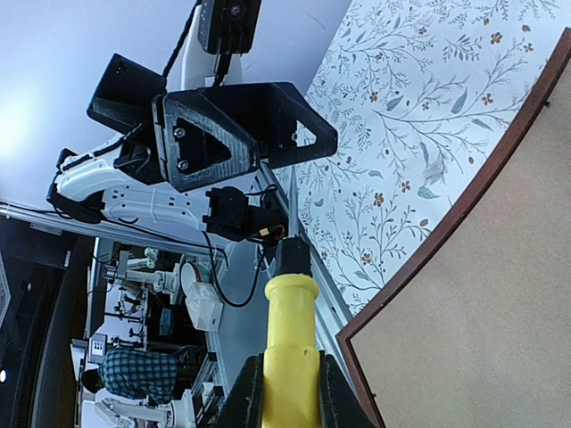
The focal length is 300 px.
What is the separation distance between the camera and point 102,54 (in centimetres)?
50.4

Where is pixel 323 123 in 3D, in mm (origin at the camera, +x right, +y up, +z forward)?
(22, 53, 174)

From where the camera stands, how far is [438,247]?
27.3cm

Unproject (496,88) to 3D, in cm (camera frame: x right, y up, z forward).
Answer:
(21.5, 12.7, 24.3)

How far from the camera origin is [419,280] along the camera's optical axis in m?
0.29

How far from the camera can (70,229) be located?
2.239 feet

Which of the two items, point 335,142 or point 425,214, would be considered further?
point 425,214

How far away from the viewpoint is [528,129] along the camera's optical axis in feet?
0.66

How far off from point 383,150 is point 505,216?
0.20 m

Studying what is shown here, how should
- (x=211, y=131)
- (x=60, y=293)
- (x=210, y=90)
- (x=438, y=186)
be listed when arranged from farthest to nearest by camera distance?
1. (x=60, y=293)
2. (x=438, y=186)
3. (x=210, y=90)
4. (x=211, y=131)

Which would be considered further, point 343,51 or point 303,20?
point 303,20

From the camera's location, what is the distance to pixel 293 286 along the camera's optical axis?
0.320 ft

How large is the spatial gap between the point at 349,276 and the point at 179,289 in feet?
3.71

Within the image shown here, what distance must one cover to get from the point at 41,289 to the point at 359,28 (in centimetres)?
618.1

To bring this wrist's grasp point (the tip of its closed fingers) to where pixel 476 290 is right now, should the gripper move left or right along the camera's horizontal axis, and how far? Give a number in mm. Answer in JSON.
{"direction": "right", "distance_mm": 166}

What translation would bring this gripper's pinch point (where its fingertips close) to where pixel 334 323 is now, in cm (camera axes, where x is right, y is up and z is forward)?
(6.4, -10.2, 30.8)

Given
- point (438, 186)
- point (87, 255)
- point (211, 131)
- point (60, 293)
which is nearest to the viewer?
point (211, 131)

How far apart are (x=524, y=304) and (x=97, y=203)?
1.917 feet

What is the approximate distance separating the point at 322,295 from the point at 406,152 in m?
0.24

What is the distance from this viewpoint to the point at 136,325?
142.42 inches

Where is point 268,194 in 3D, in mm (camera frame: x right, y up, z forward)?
(-39, 38, 659)

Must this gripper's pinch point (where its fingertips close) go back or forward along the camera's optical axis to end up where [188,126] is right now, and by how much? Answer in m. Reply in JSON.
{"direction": "forward", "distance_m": 0.081}

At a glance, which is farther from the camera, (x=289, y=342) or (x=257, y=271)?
(x=257, y=271)

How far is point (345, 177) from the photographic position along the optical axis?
0.45m

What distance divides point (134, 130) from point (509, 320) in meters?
0.37

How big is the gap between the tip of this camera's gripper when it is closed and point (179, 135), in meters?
0.15

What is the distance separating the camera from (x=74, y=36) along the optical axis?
17.96 inches
